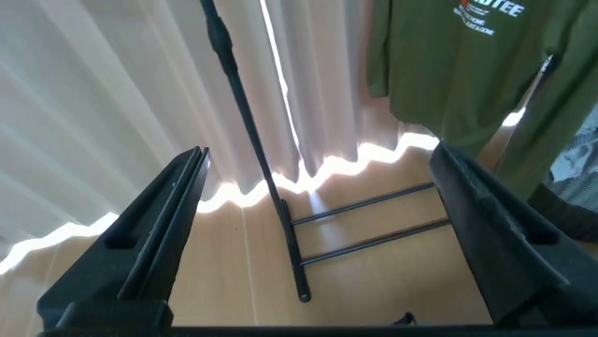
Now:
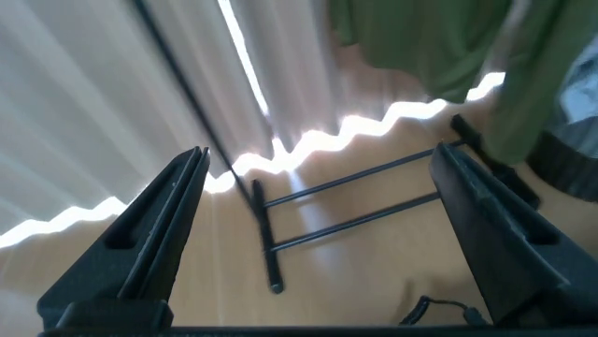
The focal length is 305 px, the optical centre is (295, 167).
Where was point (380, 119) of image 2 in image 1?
[393, 149]
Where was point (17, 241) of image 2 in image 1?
[58, 241]
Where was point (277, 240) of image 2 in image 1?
[303, 255]
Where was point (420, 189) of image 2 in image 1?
[429, 215]
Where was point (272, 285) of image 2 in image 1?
[300, 295]
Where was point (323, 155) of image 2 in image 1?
[341, 179]
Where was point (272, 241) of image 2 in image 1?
[300, 256]
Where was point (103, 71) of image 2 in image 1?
[166, 111]
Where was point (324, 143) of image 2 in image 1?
[343, 168]
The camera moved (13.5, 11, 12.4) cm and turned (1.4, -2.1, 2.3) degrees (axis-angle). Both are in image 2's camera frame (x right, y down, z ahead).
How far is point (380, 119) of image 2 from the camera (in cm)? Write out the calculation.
Same point in image 1: (393, 149)
Lens distortion: small
With the camera's turn undone = (393, 149) rotated by (-1.4, 2.1, -2.3) degrees = (405, 152)
Shift in y = 152 − 119 = 33 px
Pixels from centre = 152 − 167 = -15 px
Depth = (focal length × move down − pixels from centre × move ahead) / shift = (305 × 11 − (-15) × 12.4) / 33 = (3355 − (-186)) / 33 = 3541 / 33 = 107.3 cm
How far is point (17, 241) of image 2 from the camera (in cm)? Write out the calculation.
Same point in image 1: (58, 241)
Lens distortion: small
With the camera's turn undone = (58, 241) rotated by (-1.4, 2.1, -2.3) degrees = (77, 256)
Shift in x = 77 − 17 = 60 px
Pixels from centre = 77 − 295 = -218 px
Depth = (focal length × move right − pixels from centre × move ahead) / shift = (305 × 13.5 − (-218) × 12.4) / 60 = (4117.5 − (-2703.2)) / 60 = 6820.7 / 60 = 113.7 cm
